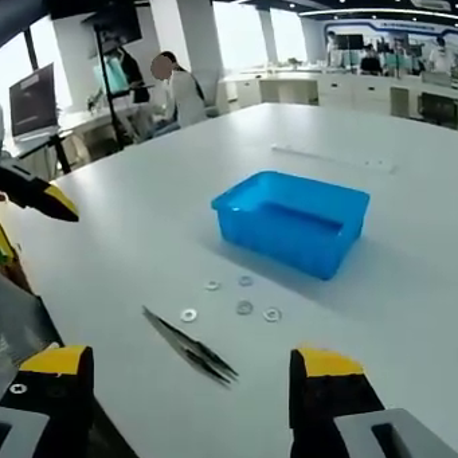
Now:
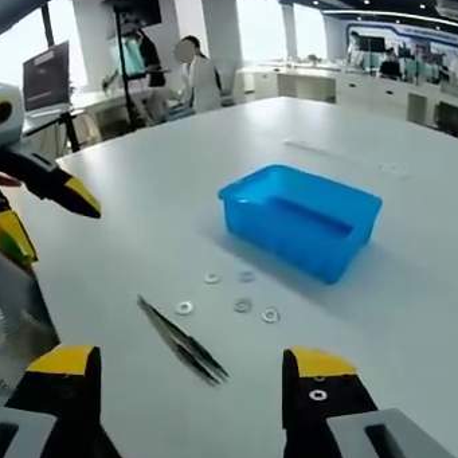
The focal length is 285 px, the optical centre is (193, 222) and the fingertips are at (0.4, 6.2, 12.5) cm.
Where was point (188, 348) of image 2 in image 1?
[197, 352]
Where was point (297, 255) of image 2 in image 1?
[292, 256]
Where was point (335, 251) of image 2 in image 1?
[328, 249]
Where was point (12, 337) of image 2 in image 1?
[20, 356]
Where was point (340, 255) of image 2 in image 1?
[333, 252]
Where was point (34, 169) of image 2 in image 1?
[15, 180]
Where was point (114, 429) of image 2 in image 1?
[132, 436]
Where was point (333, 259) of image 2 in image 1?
[327, 257]
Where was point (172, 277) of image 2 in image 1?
[173, 287]
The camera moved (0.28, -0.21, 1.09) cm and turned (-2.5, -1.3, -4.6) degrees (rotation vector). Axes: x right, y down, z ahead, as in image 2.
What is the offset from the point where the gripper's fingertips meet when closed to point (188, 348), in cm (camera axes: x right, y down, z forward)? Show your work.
In image 1: (197, 352)
Lens distortion: too large to triangulate
Estimated depth ≈ 21.8 cm
Right of the camera ≈ -0.4 cm
Down from the camera ≈ 10.3 cm
Offset = (right, down, depth) - fingertips = (-0.4, 10.3, 21.8) - (0.4, 6.2, 12.5) = (-0.8, 4.1, 9.3) cm
Is that point where the fingertips would close? no
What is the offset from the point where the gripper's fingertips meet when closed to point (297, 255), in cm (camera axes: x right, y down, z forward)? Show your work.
In image 1: (292, 256)
Lens distortion: small
With the camera's turn undone = (292, 256) rotated by (2.5, 1.3, 4.6) degrees = (296, 252)
Parallax in y = 252 - 255 = -3 px, too small to triangulate
Estimated depth ≈ 27.5 cm
Right of the camera ≈ 10.6 cm
Down from the camera ≈ 3.4 cm
Offset = (right, down, depth) - fingertips = (10.6, 3.4, 27.5) - (0.4, 6.2, 12.5) = (10.2, -2.8, 15.0) cm
Is that point where the fingertips would close? no
